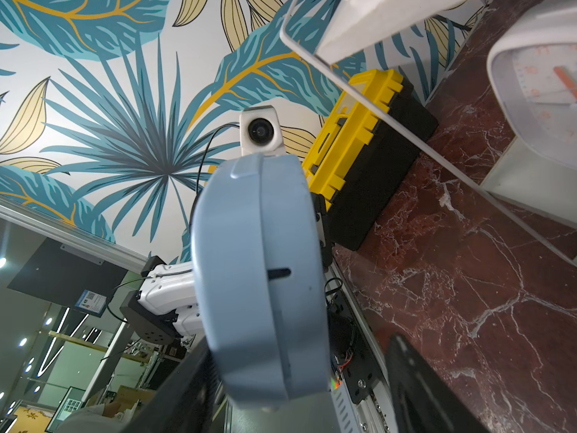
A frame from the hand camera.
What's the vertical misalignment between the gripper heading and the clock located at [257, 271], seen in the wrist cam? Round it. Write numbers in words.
up four centimetres
